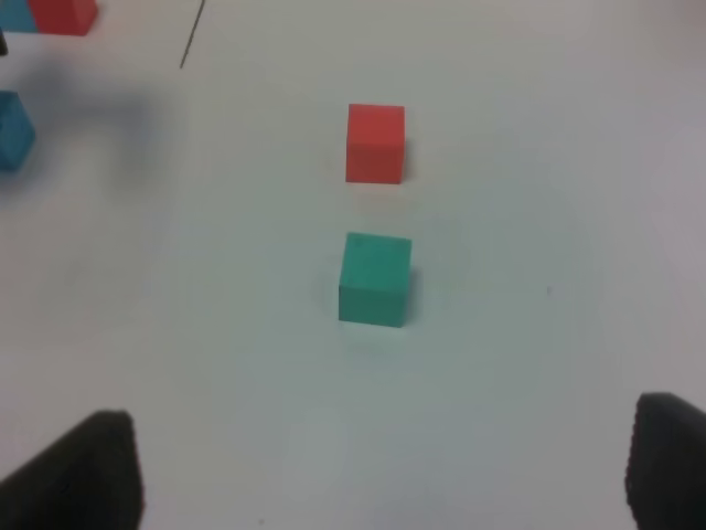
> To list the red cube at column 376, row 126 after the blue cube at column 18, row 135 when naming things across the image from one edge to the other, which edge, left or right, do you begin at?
left
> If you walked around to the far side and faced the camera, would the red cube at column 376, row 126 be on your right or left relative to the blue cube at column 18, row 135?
left
